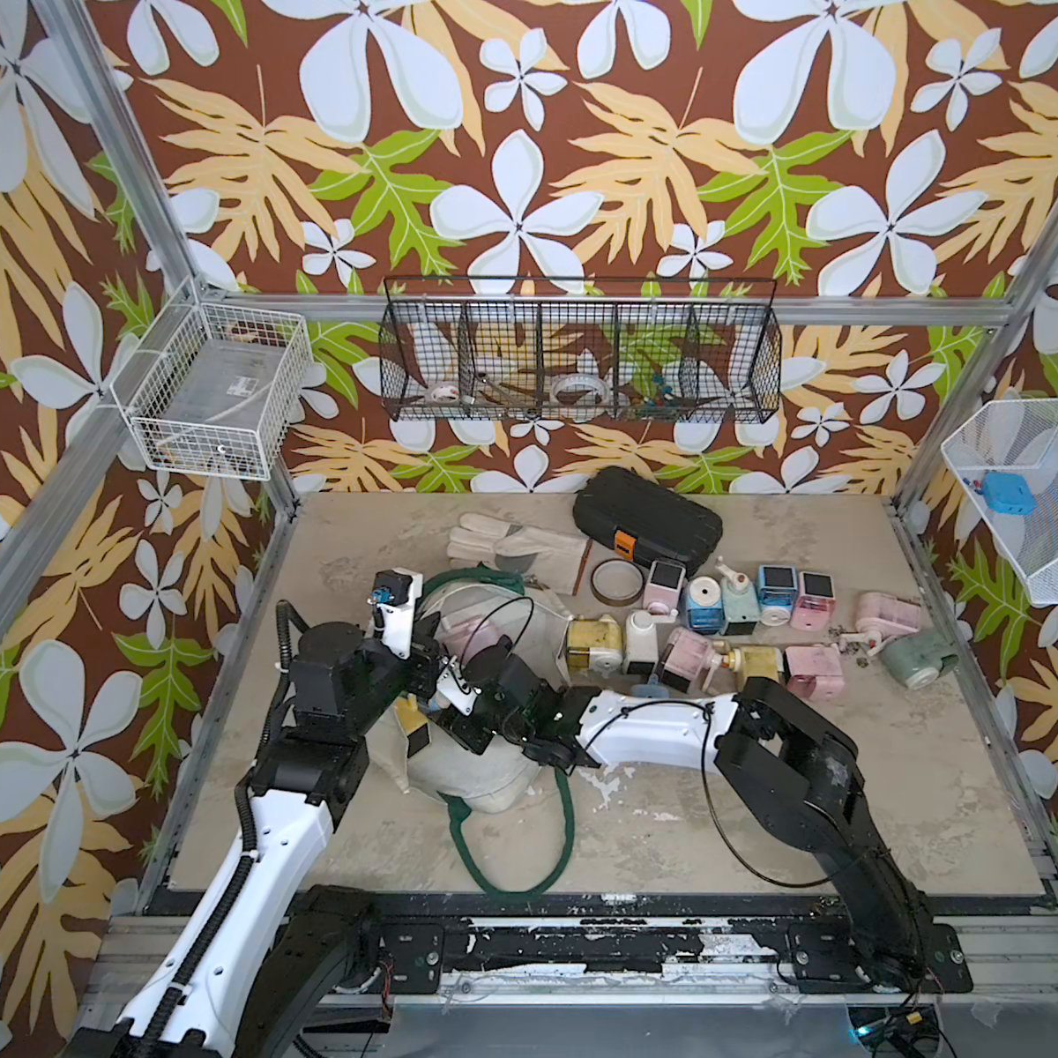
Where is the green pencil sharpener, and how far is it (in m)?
(741, 618), 1.000 m
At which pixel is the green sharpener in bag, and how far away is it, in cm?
(918, 658), 96.1 cm
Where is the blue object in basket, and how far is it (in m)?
(1003, 492), 0.876 m
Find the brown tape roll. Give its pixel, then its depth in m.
(615, 582), 1.111 m
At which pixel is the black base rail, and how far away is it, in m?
(516, 942), 0.774 m
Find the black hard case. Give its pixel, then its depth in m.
(643, 518), 1.129 m
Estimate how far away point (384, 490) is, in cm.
125.7
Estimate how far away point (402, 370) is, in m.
1.013
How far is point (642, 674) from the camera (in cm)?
98.0
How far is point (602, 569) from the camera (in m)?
1.121
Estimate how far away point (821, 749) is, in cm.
55.0
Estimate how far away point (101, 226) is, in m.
0.773
